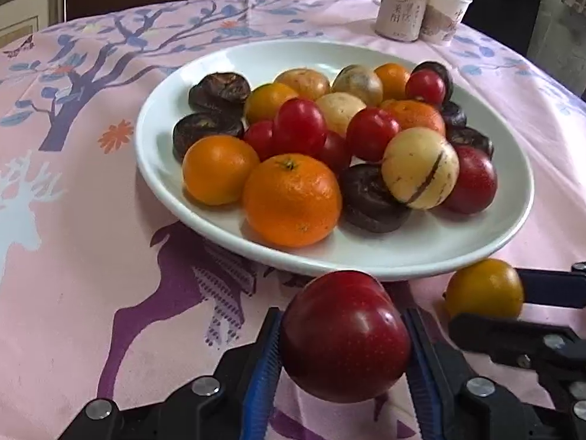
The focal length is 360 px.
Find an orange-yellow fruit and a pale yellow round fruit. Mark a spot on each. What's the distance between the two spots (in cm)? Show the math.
Orange-yellow fruit: at (217, 163), depth ≈ 16.3 cm
Pale yellow round fruit: at (420, 163), depth ≈ 16.0 cm
Gap in the image plane ≈ 9.4 cm
Depth gap = 16.3 - 16.0 = 0.3 cm
Distance = √(gap in the image plane² + depth gap²) = √(9.4² + 0.3²) = 9.4 cm
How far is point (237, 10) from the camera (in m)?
0.448
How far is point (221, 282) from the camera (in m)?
0.163
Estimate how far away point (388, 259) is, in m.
0.179
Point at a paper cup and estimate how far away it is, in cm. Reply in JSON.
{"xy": [446, 6], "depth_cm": 43.6}
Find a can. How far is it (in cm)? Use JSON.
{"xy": [400, 13], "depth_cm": 43.8}
